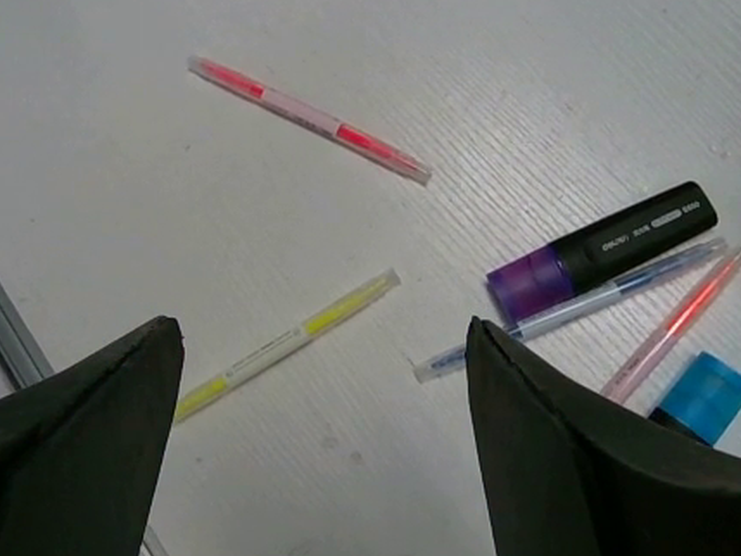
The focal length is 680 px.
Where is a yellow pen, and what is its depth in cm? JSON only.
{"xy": [379, 285], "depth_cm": 33.8}
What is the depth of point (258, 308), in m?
0.351
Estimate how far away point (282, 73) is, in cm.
37.4
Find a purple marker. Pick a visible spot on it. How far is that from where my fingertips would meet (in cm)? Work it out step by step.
Where the fingertips would meet: pixel (322, 336), depth ≈ 14.9 cm
Purple marker: pixel (636, 233), depth ≈ 30.6 cm
Ahead = object depth − fingertip depth = 30.6 − 14.9 = 15.7 cm
Right of the fingertips ≈ 13.6 cm
Down from the fingertips ≈ -2.9 cm
Straight-line distance = √(ahead² + right² + down²) = √(15.7² + 13.6² + (-2.9)²) = 21.0 cm
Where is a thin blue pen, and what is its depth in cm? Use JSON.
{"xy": [679, 263], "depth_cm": 30.9}
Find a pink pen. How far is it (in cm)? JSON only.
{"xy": [325, 125], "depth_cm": 35.7}
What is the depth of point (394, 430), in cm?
32.5
